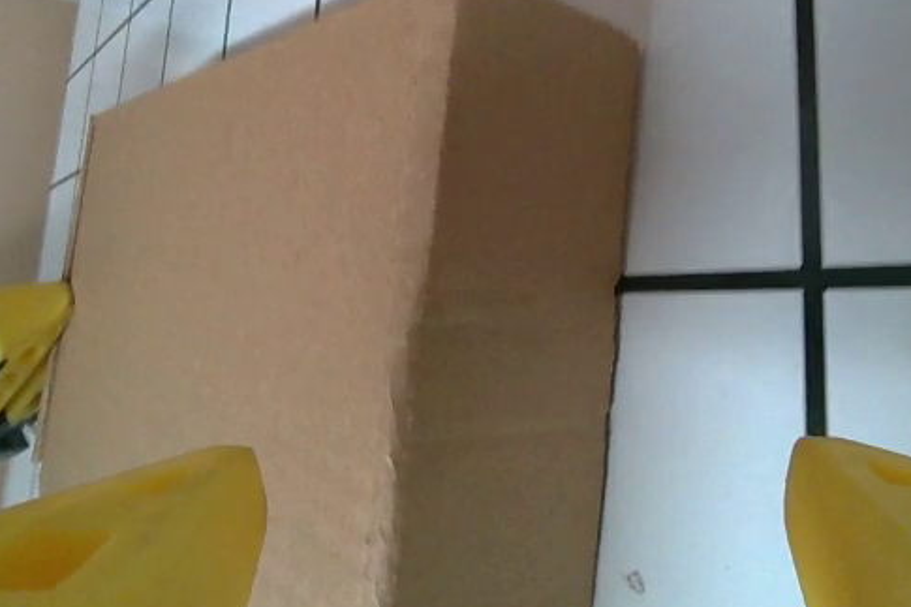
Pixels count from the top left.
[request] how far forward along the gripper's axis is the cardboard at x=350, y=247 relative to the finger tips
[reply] Approximately 6.1cm
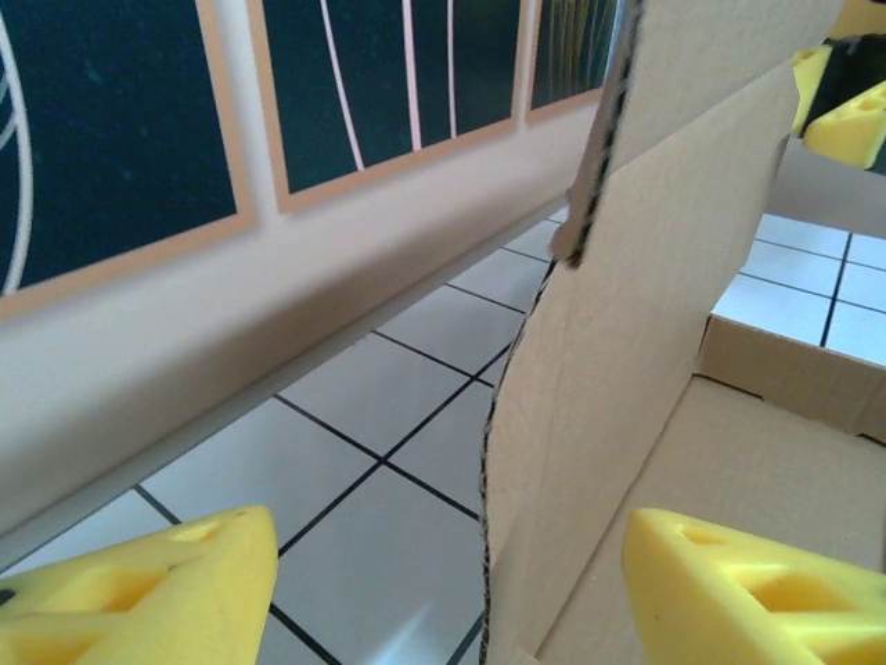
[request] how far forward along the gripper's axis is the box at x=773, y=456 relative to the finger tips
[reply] Approximately 20.0cm
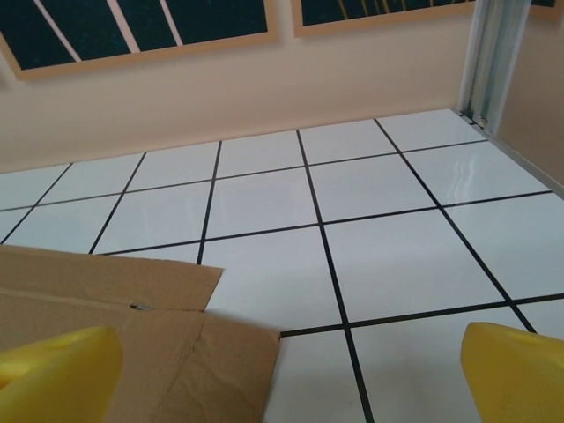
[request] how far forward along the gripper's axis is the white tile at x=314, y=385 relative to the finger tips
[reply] Approximately 5.6cm
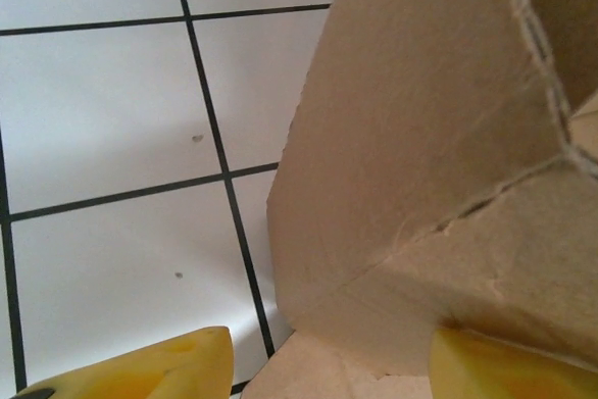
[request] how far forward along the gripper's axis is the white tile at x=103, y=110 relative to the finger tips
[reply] Approximately 13.4cm
